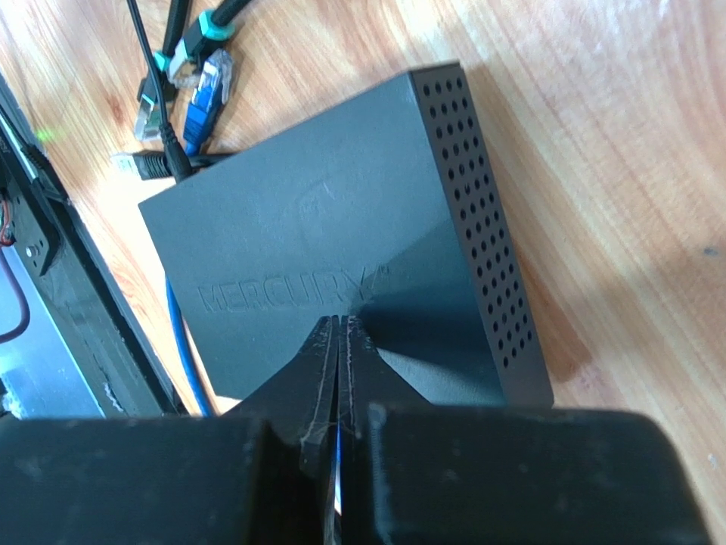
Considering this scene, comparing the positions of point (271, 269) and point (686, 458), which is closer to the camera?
point (686, 458)

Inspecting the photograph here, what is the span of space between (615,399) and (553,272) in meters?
0.040

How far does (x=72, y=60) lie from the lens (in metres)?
0.270

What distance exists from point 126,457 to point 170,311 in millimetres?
273

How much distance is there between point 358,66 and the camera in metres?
0.156

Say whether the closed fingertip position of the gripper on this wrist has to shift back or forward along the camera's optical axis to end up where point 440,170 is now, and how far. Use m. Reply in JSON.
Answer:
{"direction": "back", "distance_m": 0.037}

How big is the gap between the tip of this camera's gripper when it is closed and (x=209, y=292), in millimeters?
78

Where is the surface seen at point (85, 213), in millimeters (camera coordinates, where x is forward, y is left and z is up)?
(330, 194, 41)

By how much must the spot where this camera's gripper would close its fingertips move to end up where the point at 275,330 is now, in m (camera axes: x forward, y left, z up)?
(0.031, 0.025, -0.005)

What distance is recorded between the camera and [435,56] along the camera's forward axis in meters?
0.140

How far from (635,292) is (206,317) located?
6.41 inches

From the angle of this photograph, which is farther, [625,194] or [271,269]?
[271,269]

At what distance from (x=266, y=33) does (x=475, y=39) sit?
82 mm

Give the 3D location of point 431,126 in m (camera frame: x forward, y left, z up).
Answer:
(0.111, -0.015, 0.033)

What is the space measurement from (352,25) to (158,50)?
100 mm

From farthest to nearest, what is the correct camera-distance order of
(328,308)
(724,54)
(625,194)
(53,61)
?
(53,61), (328,308), (625,194), (724,54)

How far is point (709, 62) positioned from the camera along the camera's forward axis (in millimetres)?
104

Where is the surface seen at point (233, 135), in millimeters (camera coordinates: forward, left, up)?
(205, 56, 59)

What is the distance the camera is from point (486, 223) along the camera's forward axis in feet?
0.410

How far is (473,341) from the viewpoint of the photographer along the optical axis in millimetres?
123

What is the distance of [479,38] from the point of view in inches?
5.14

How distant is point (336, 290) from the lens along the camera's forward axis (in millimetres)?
150

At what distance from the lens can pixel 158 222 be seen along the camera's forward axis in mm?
208

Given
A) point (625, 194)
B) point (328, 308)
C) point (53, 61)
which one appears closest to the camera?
point (625, 194)

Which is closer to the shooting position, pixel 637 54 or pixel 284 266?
pixel 637 54

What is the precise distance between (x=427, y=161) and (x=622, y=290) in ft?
0.208

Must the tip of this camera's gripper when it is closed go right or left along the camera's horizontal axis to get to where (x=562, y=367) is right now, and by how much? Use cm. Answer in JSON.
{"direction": "right", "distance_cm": 6.7}
